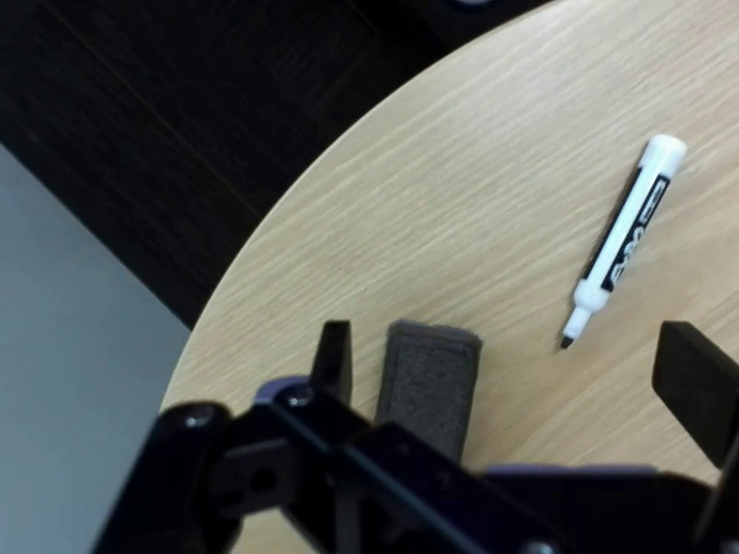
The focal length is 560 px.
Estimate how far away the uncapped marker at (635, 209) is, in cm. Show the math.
Real size ~ 11.8 cm
Edge pixels: (568, 345), (672, 136)
Size in pixels = sqrt((672 - 568)**2 + (345 - 136)**2) = 233 px
Depth = focal length * real size / size in pixels = 560 * 11.8 / 233 = 28.4 cm
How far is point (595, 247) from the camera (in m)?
0.304
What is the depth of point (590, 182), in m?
0.301
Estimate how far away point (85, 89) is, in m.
1.048
